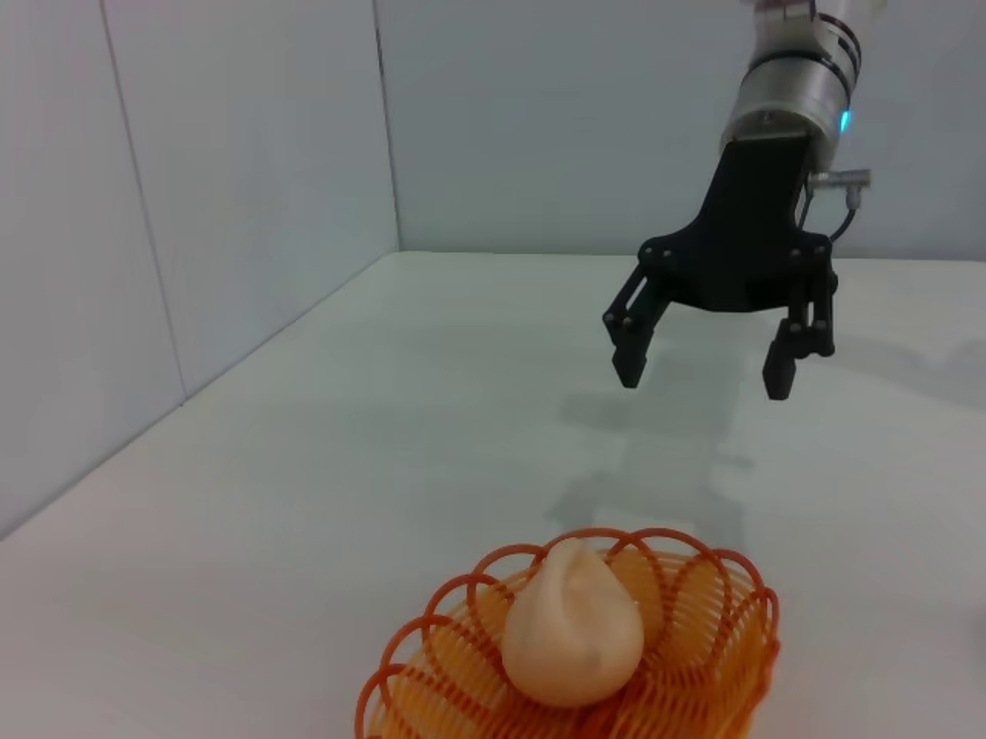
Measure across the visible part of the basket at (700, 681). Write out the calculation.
True size ~ 15.0 cm
Opposite edges: (398, 633), (777, 633)
Size in pixels = 777 - 398 = 379 px
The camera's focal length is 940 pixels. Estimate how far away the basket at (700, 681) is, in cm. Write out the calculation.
Distance from the camera = focal length * true size / size in pixels = 940 * 15.0 / 379 = 37.2 cm
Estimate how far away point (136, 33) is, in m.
0.584
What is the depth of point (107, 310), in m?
0.581
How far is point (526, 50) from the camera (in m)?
0.877
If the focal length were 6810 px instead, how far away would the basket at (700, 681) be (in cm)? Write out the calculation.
Distance from the camera = focal length * true size / size in pixels = 6810 * 15.0 / 379 = 269.5 cm
